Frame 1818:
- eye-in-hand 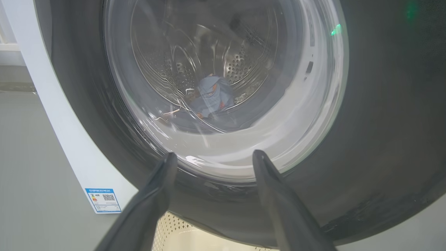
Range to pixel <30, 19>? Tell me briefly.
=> Around 24.1 cm.
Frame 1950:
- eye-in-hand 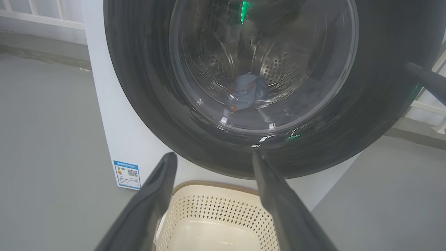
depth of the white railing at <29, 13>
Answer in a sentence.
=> I'd estimate 91.9 cm.
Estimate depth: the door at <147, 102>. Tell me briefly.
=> Close to 34.1 cm.
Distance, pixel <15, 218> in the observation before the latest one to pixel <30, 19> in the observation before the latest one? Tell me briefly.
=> roughly 55.7 cm
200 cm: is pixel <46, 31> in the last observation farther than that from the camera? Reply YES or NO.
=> NO
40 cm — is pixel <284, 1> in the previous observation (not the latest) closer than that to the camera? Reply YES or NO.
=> YES
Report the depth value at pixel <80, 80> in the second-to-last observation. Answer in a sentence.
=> The camera is 25.4 cm from pixel <80, 80> in the second-to-last observation.
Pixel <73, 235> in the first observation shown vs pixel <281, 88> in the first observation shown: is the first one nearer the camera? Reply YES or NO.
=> NO
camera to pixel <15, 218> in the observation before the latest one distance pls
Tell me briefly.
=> About 48.1 cm.
